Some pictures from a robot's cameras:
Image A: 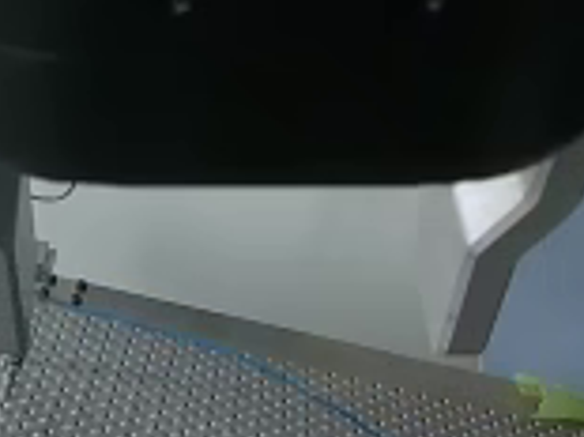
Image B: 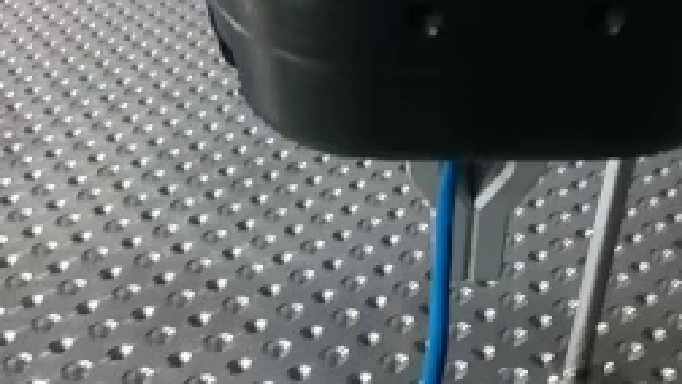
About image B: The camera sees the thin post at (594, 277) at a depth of 237 mm.
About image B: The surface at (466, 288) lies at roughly 306 mm from the camera.
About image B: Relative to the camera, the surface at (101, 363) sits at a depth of 274 mm.
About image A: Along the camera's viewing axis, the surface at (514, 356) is 1169 mm out.
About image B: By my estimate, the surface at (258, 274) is 313 mm from the camera.
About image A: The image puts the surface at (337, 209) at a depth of 1549 mm.
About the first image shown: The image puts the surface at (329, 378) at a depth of 1014 mm.
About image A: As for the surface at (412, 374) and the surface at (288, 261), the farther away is the surface at (288, 261).
